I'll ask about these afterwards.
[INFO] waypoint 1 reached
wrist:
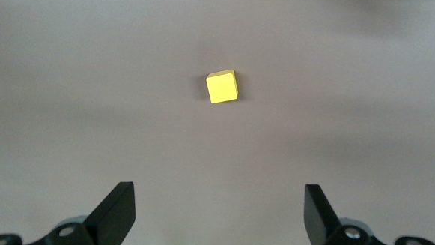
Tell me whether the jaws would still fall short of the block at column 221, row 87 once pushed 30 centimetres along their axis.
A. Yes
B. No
A. Yes
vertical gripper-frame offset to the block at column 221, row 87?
up 1.3 centimetres
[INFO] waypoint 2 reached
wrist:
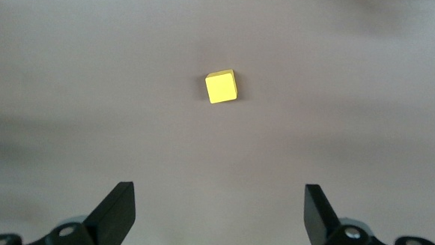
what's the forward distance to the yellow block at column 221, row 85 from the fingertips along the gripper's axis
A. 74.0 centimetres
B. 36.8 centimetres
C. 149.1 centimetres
B. 36.8 centimetres
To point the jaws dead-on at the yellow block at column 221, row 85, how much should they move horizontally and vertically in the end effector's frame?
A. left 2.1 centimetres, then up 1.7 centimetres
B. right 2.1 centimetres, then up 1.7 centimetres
A. left 2.1 centimetres, then up 1.7 centimetres
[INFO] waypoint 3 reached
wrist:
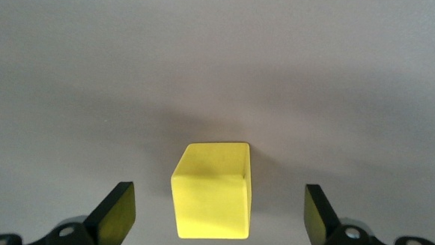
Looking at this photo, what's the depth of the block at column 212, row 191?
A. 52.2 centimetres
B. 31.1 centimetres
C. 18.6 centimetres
C. 18.6 centimetres
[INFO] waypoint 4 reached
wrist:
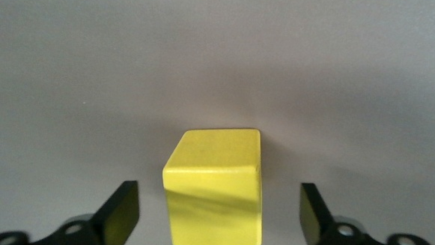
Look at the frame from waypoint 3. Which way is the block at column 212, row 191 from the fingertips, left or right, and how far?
left 0.8 centimetres
